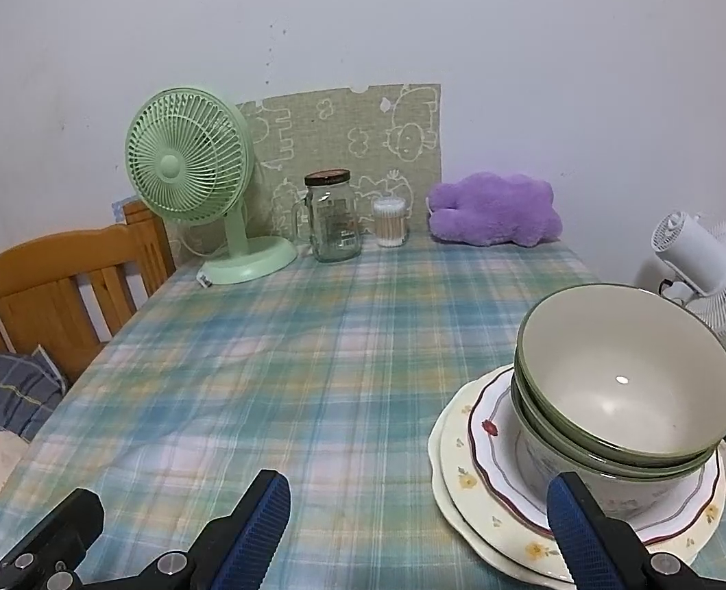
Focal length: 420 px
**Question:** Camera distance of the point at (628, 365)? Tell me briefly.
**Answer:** I'd say 22.1 cm.

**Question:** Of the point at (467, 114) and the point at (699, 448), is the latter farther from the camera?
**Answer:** Nope.

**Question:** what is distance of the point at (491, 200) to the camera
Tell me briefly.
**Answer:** Somewhere near 67.1 cm.

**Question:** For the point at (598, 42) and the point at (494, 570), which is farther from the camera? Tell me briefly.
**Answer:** The point at (598, 42) is deeper.

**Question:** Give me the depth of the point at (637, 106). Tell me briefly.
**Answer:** It's 63.4 cm away.

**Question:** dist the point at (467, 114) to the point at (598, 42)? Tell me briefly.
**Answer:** My estimate is 30.0 cm.

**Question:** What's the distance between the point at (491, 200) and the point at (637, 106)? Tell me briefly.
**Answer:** Around 37.7 cm, point to point.

